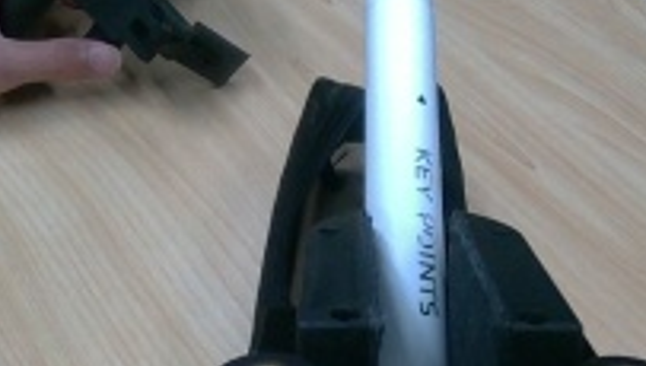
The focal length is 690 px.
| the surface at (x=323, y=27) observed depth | 44.4cm |
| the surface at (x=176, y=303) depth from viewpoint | 30.4cm |
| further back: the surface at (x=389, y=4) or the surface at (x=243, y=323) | the surface at (x=243, y=323) |
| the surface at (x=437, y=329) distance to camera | 9.8cm |
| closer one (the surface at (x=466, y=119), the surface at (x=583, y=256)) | the surface at (x=583, y=256) |
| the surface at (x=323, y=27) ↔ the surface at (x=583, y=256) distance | 21.5cm |
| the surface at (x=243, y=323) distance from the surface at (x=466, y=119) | 17.9cm |
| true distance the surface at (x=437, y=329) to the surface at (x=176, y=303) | 22.3cm |
